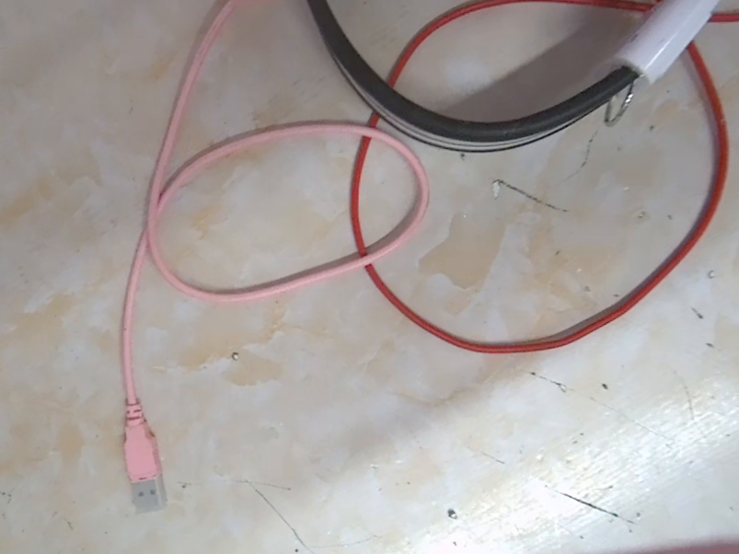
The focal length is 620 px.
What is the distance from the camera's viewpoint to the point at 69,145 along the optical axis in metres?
0.291

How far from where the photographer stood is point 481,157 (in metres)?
0.310

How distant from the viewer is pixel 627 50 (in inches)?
10.56

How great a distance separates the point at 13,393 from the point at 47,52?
0.162m

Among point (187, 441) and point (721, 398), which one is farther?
point (721, 398)

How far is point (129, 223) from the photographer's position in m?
0.293

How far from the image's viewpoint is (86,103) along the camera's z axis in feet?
0.962

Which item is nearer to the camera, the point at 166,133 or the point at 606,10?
the point at 166,133

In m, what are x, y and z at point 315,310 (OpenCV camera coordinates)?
(-0.028, 0.015, 0.300)

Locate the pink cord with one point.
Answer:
[300,137]

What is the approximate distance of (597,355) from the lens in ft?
1.020

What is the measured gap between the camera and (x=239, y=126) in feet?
0.985

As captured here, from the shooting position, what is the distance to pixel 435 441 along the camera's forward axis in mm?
302

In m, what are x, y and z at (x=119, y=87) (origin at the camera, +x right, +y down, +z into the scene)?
(-0.125, -0.088, 0.295)

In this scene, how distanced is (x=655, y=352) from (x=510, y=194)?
0.310 ft

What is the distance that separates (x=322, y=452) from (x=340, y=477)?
0.014m

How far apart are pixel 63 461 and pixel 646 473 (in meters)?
0.279
